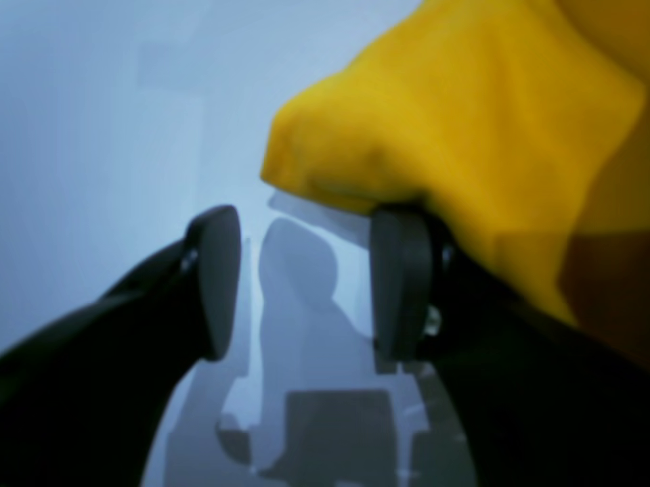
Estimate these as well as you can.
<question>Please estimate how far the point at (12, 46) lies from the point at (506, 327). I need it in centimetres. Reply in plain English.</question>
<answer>19.6 cm</answer>
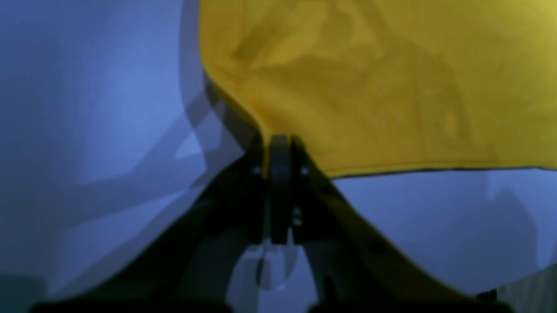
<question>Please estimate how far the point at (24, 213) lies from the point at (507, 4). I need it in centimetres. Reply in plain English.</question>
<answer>31.3 cm</answer>
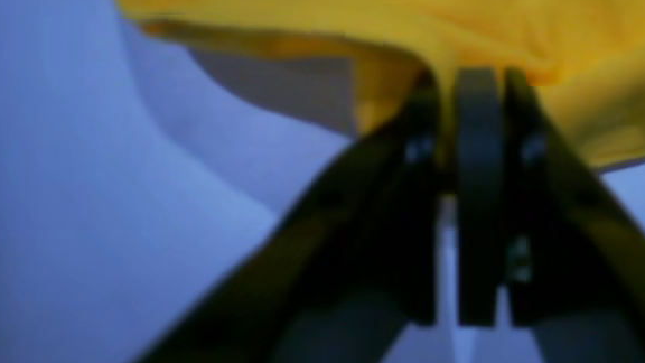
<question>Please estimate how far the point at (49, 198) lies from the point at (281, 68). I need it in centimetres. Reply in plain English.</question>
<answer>7.1 cm</answer>
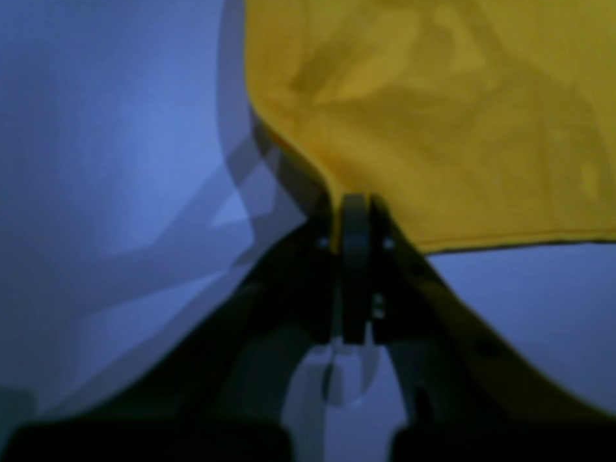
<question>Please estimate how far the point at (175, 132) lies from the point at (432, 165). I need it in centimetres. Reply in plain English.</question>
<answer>9.6 cm</answer>
